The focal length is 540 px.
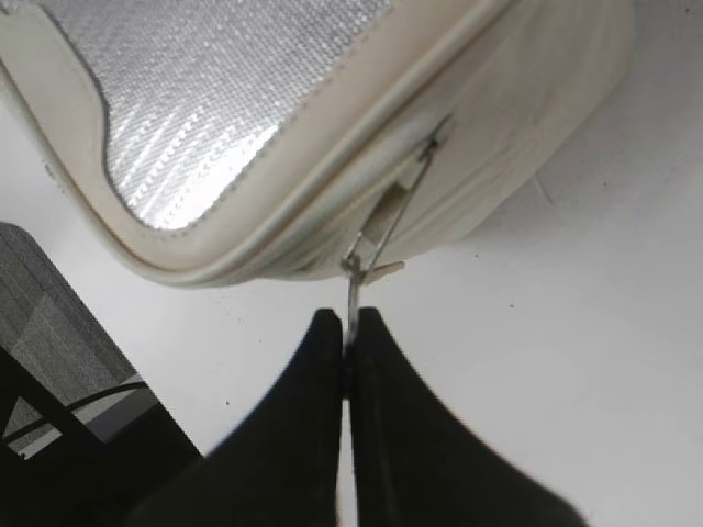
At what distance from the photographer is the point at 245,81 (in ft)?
0.374

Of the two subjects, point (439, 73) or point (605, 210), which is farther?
point (605, 210)

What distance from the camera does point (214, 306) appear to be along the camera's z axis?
0.970ft

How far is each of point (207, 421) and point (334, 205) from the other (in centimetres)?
23.1

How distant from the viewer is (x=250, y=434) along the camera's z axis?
0.074 m

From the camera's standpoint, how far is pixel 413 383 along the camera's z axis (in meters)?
0.087

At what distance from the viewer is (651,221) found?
0.651 feet

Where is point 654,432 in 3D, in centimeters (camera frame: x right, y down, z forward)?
(11.1, 7.0, 20.1)

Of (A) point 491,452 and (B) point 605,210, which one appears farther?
(B) point 605,210

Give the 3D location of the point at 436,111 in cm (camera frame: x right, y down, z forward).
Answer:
(1.5, -2.5, 10.0)

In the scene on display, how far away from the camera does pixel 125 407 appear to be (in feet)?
1.979

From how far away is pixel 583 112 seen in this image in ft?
0.611

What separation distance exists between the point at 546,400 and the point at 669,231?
0.261 feet

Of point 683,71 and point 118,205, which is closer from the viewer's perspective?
point 118,205

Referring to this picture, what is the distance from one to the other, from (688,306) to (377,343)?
149mm

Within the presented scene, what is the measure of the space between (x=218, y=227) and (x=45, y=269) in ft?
5.411

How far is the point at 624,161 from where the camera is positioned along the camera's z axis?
20.2cm

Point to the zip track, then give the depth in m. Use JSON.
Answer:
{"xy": [439, 134], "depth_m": 0.110}
